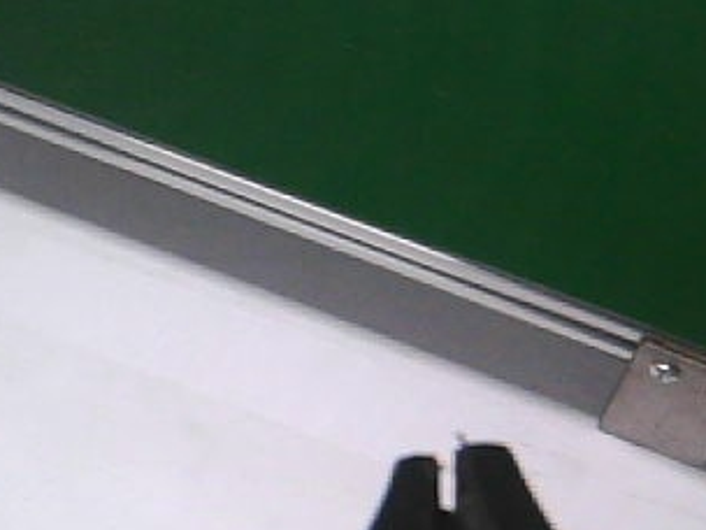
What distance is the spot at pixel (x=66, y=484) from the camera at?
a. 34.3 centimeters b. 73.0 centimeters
a. 34.3 centimeters
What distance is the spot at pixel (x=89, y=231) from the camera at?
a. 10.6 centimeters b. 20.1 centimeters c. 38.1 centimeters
c. 38.1 centimeters
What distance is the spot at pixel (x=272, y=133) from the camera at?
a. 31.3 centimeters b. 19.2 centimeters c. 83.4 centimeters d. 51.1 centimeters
a. 31.3 centimeters
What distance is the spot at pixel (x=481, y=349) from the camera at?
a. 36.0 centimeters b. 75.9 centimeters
a. 36.0 centimeters
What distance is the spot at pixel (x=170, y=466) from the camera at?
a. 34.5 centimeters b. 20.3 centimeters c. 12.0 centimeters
a. 34.5 centimeters
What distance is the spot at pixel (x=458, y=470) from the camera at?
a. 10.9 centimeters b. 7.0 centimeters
a. 10.9 centimeters
